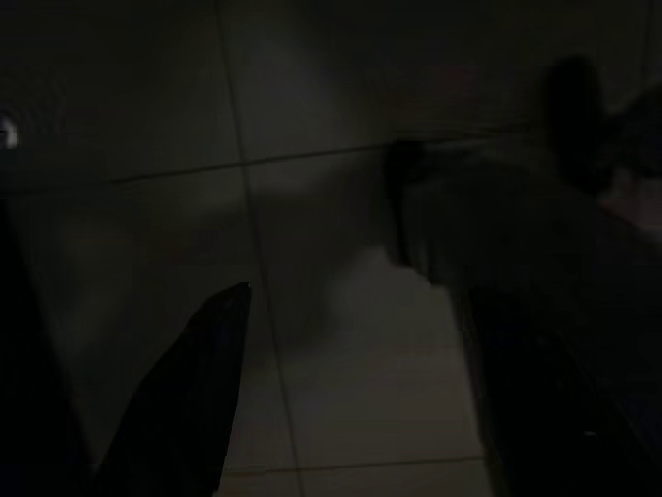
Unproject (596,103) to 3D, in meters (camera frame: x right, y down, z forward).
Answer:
(0.359, -0.200, 0.557)

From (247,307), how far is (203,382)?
0.035 metres

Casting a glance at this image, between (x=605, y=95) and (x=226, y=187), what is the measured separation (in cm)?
54.3

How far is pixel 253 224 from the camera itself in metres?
0.613

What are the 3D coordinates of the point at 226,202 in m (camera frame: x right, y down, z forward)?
(-0.155, -0.070, 0.607)

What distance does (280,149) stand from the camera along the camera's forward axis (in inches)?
22.93

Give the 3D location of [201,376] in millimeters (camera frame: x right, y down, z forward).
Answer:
(-24, 23, 76)

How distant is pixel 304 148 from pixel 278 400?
414mm

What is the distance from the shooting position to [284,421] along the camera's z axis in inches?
27.87

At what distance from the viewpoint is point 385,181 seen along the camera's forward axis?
1.927ft

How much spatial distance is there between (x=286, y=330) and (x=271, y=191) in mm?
222

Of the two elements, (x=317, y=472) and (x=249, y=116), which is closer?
(x=249, y=116)

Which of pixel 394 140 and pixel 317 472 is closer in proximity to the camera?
pixel 394 140

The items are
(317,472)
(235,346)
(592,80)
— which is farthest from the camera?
(317,472)

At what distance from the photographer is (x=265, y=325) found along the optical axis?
65.6cm

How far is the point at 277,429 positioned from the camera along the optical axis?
71.2 centimetres

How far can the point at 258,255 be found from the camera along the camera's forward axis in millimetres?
625

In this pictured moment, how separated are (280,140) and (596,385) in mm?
552

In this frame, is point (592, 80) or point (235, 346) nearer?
point (235, 346)

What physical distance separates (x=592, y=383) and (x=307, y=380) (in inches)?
25.60

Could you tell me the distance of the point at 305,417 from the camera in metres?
0.705

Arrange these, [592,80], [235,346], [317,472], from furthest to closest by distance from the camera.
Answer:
[317,472]
[592,80]
[235,346]

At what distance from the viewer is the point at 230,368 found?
92 mm
